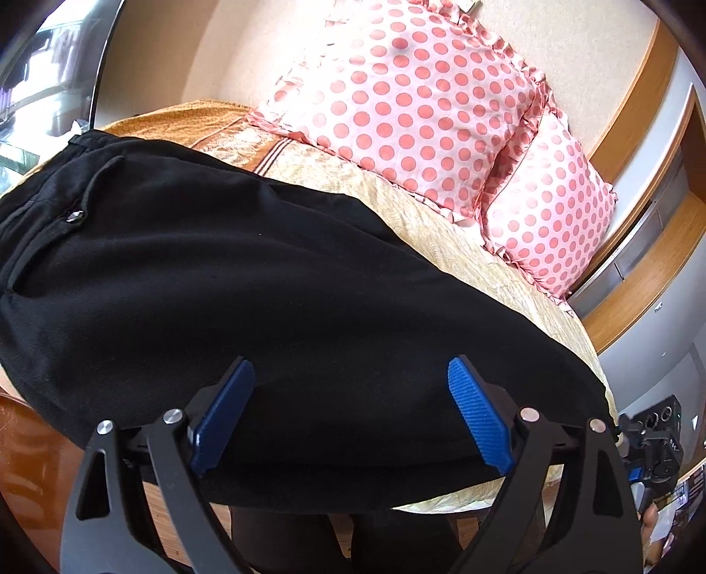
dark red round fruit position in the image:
Not in the image.
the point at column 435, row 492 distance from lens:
12 centimeters.
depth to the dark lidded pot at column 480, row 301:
Not in view.
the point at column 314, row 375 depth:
14 centimeters.
